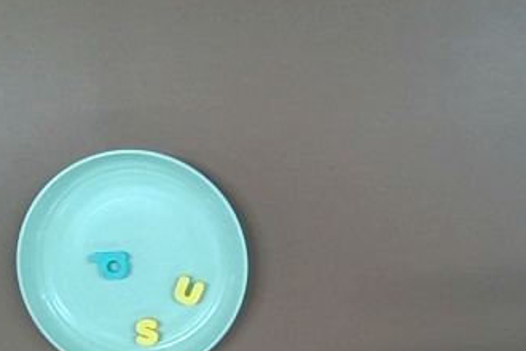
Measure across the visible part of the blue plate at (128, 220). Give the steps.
Real size ~ 19.9 cm
Edges: (18, 264), (247, 264)
Size in the image = 247 - 18 = 229 px
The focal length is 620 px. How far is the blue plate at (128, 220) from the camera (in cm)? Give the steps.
Depth = focal length * real size / size in the image = 620 * 19.9 / 229 = 53.9 cm
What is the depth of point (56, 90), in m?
0.53
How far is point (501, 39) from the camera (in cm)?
52.9
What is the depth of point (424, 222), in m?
0.56
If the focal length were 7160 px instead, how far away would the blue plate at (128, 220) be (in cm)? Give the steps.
Depth = focal length * real size / size in the image = 7160 * 19.9 / 229 = 622.2 cm
